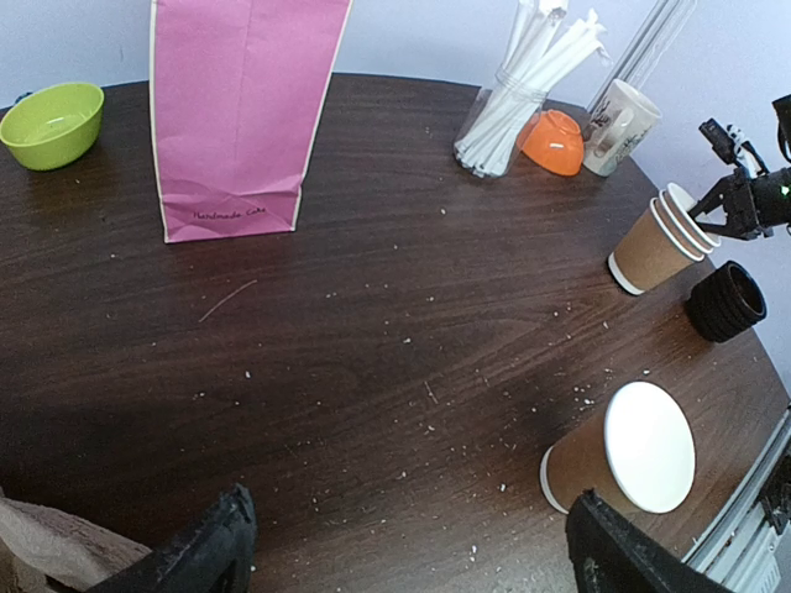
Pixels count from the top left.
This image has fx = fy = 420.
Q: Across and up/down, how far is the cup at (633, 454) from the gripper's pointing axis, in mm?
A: right: 132 millimeters; down: 82 millimeters
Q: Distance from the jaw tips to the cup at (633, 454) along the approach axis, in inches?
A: 3.8 inches
